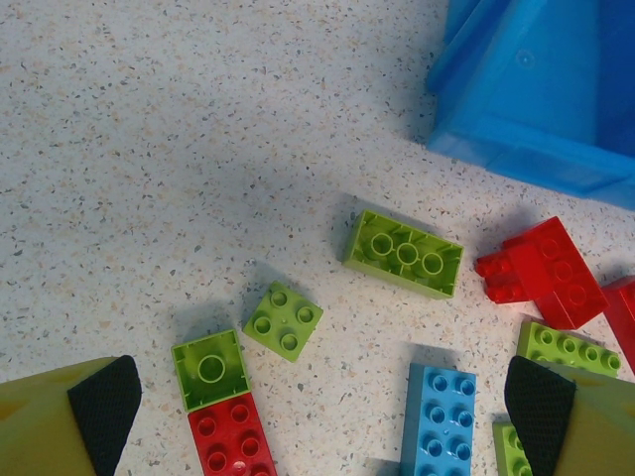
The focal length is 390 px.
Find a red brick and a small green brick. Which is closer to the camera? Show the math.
Red brick: at (540, 273), depth ≈ 22.2 cm
Small green brick: at (283, 318), depth ≈ 20.1 cm
Depths: 20.1 < 22.2
Closer: small green brick
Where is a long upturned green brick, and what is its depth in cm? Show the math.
Position in the image: (405, 253)
Endpoints: (351, 235), (457, 275)
Size in the image = √((457 - 351)² + (275 - 235)²) = 113 px
True size ≈ 6.6 cm
Distance from the camera = focal length · true size / size in the image = 390 · 6.6 / 113 = 22.8 cm
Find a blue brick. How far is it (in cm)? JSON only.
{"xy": [437, 416], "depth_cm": 20.3}
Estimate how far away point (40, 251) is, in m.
0.204
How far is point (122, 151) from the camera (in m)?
0.225
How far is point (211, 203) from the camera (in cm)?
22.8
